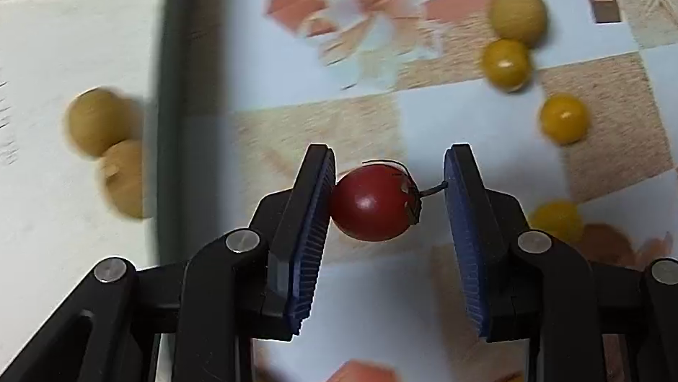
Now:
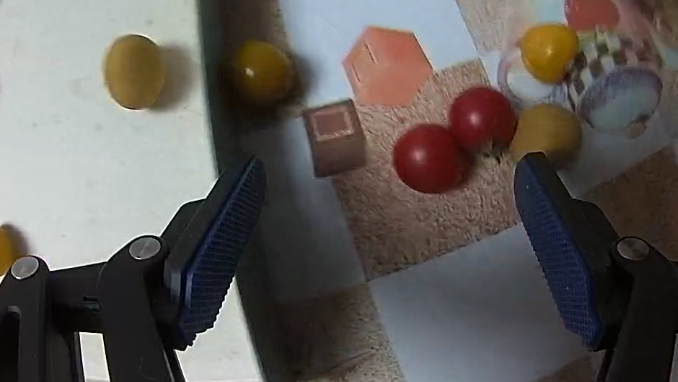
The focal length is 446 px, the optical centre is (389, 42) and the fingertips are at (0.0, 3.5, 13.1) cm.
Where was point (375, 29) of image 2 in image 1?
[357, 364]
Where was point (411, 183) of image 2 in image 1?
out of view
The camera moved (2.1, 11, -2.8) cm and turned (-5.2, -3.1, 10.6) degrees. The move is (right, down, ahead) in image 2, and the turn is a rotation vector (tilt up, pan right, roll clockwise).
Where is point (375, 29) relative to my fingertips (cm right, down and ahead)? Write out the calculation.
Same point in image 1: (357, 364)
Lens distortion: too large to triangulate
Estimated depth ~ 17.0 cm
Right of the camera = (x - centre x) * depth / focal length = (375 - 389) * 17.0 / 446 = -0.5 cm
Down from the camera = (y - centre y) * depth / focal length = (29 - 42) * 17.0 / 446 = -0.5 cm
From the fingertips = (right, down, depth) - fingertips = (-0.5, -0.5, 17.0) - (0.0, 3.5, 13.1) = (-0.5, -4.0, 3.9) cm
If I closed now, would that point be between the fingertips? no
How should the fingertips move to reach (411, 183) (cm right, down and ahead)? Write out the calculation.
Same point in image 1: out of view, so can't triangulate
Estimated depth ~ 13.8 cm
Right of the camera = (x - centre x) * depth / focal length = (411 - 389) * 13.8 / 446 = 0.7 cm
Down from the camera = (y - centre y) * depth / focal length = (183 - 42) * 13.8 / 446 = 4.4 cm
From the fingertips = (right, down, depth) - fingertips = (0.7, 4.4, 13.8) - (0.0, 3.5, 13.1) = (0.7, 0.9, 0.7) cm
If I closed now, would that point be between the fingertips? maybe
